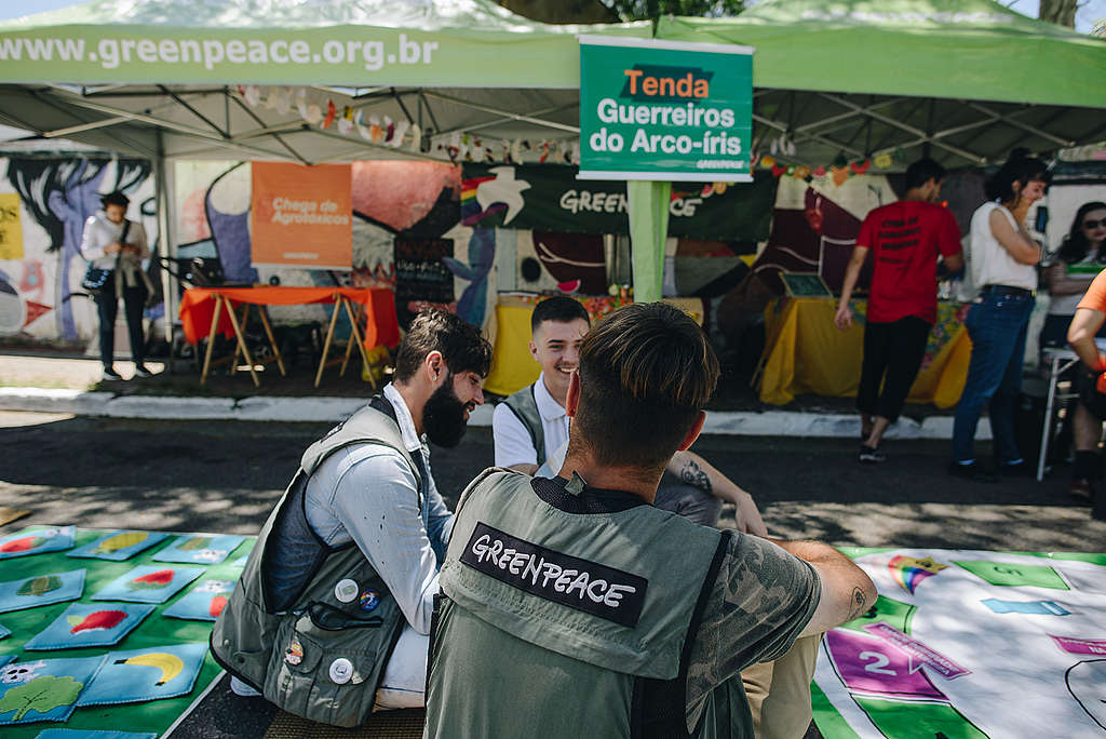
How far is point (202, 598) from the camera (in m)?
2.760
